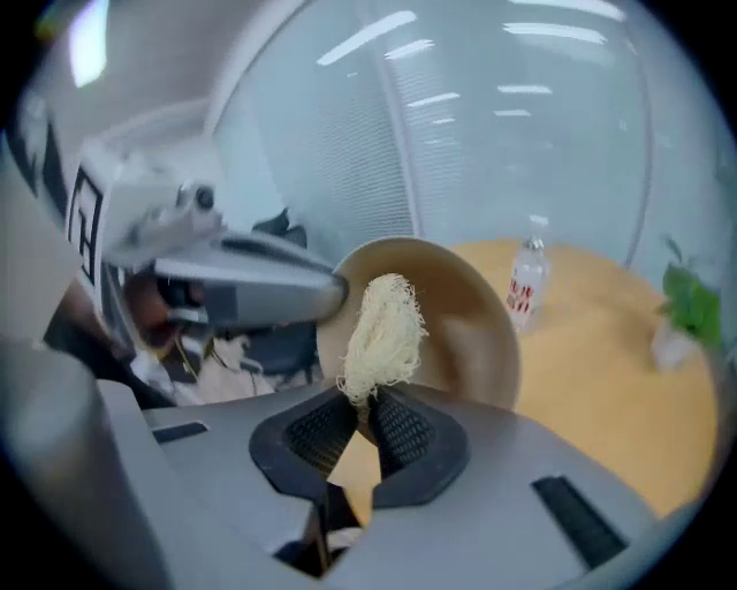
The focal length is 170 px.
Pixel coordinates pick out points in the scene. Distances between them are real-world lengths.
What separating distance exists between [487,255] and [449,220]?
0.28 m

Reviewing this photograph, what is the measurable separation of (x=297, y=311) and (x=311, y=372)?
4.152 feet

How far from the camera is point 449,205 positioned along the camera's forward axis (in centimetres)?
70.1

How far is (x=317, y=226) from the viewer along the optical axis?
1268 millimetres

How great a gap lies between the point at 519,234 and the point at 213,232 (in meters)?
0.92

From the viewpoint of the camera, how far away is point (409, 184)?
740 mm

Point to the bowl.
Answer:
(461, 330)

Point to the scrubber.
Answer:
(380, 332)

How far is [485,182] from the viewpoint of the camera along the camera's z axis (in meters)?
0.56

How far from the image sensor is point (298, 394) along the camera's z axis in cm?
7.4

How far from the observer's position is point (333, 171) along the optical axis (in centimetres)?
92.2

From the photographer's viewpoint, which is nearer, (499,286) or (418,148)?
(499,286)

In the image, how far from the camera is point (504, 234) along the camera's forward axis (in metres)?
0.62

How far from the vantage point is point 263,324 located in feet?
0.27

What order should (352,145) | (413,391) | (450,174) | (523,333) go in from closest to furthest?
1. (413,391)
2. (523,333)
3. (450,174)
4. (352,145)

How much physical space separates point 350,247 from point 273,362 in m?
0.89

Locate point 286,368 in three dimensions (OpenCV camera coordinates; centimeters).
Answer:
(-42.8, 39.7, 80.8)

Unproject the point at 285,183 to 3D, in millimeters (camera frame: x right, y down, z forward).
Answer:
(-665, -854, 1173)

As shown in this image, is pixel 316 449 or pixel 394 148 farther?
pixel 394 148
